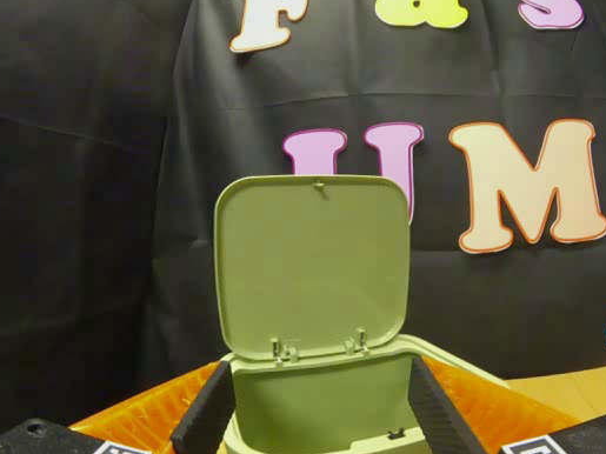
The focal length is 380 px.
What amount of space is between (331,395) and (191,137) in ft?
2.554

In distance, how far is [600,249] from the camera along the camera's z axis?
2.001ft

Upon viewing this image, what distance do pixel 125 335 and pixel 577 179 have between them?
106.5cm

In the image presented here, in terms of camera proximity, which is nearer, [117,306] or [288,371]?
[288,371]

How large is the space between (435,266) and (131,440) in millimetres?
726

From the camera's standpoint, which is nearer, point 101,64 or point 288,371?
point 288,371

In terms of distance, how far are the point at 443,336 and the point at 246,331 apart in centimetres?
54.5

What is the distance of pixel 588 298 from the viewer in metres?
0.618

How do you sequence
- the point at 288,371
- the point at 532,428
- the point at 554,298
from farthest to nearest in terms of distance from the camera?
the point at 554,298
the point at 288,371
the point at 532,428

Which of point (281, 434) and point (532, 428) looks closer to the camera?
point (532, 428)

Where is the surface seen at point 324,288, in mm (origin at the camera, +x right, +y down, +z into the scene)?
(20, 68, 356)

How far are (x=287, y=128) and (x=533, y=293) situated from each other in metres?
0.685

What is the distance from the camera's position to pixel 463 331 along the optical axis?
0.715 metres

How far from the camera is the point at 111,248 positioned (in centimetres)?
71.2

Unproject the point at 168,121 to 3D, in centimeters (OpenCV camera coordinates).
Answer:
(-35.2, -30.3, 88.6)

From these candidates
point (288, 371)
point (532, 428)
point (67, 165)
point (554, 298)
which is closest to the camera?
point (532, 428)

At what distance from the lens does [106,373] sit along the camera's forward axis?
26.21 inches

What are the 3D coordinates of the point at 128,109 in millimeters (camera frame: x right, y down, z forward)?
(-393, -287, 729)

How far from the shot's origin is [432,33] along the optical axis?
0.726 m

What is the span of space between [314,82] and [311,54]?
0.091 meters

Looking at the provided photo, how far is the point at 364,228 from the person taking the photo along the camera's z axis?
357 mm

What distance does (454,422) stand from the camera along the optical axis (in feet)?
0.308

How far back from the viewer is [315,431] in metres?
0.370
